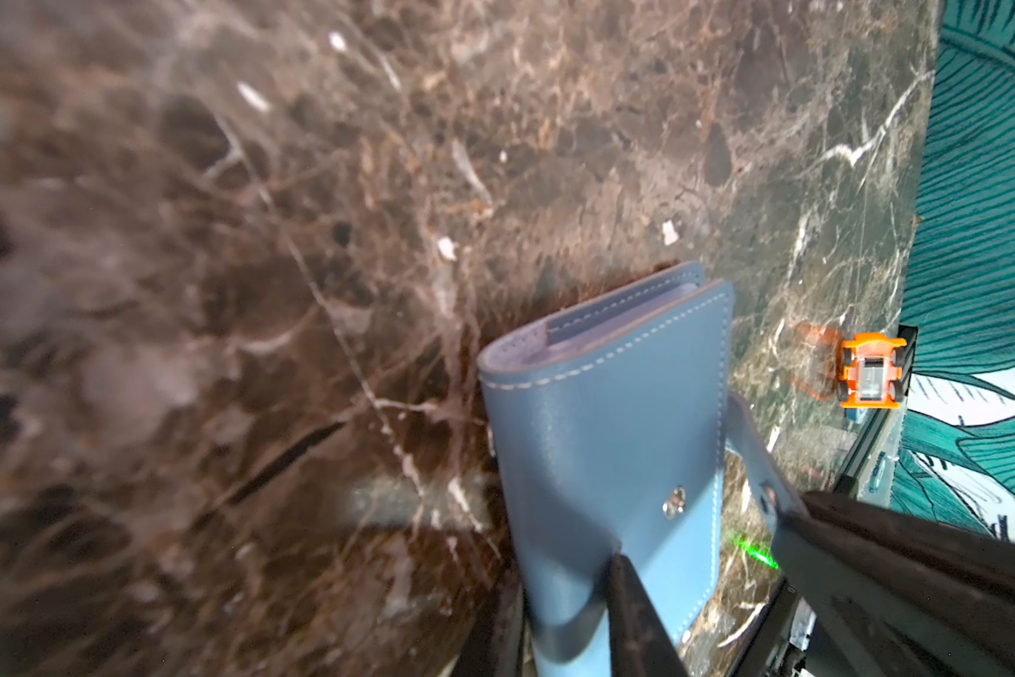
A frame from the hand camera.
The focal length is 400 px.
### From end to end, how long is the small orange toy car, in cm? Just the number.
4.4

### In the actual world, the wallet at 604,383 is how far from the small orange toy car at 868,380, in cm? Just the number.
24.0

